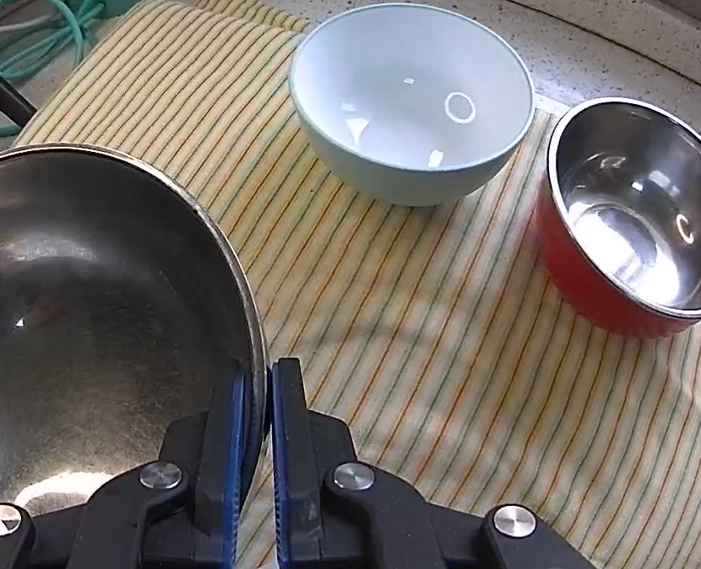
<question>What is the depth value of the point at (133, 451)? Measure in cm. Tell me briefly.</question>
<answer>Looks like 14.3 cm.</answer>
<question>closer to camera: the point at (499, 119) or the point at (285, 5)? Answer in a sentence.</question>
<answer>I'd say the point at (499, 119).</answer>
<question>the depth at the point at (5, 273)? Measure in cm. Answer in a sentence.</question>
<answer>I'd say 14.7 cm.</answer>
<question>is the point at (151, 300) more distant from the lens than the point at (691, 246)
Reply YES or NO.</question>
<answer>NO</answer>
